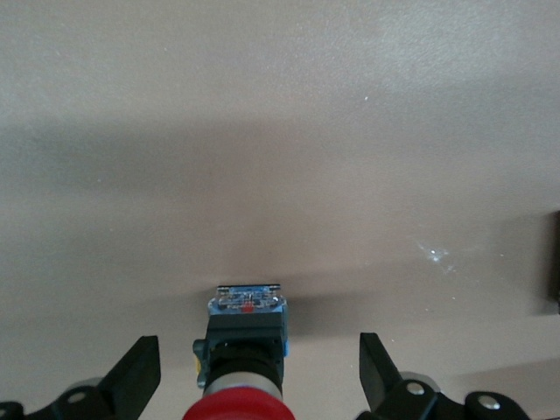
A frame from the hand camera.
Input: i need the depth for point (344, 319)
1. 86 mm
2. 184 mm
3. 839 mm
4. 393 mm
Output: 2
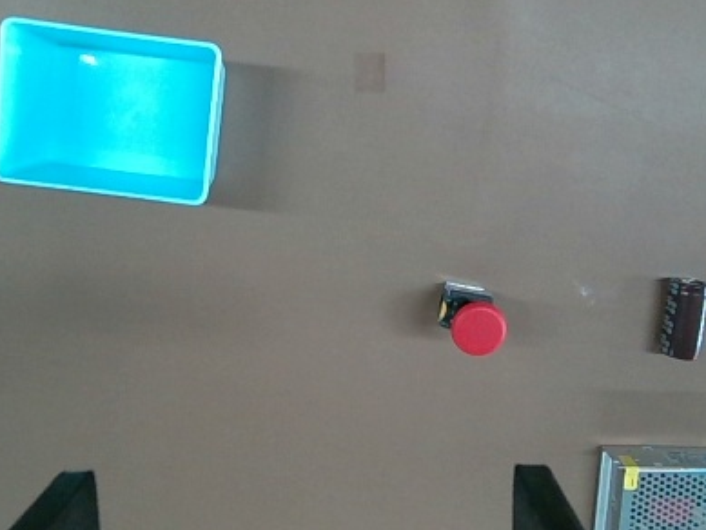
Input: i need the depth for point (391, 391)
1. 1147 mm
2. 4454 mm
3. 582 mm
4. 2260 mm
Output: 3
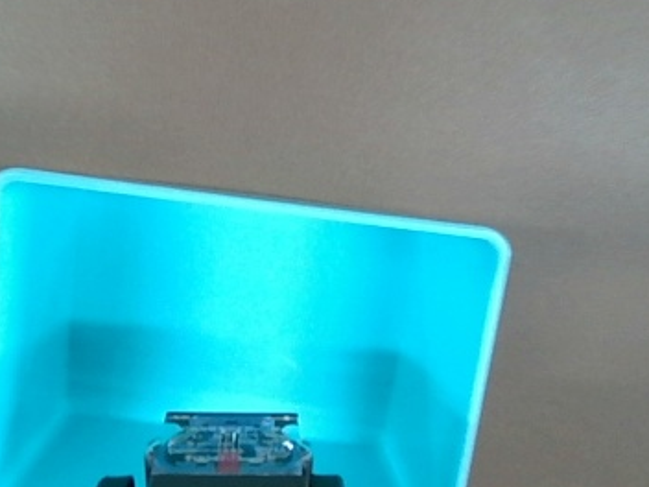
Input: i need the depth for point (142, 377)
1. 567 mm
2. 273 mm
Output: 2
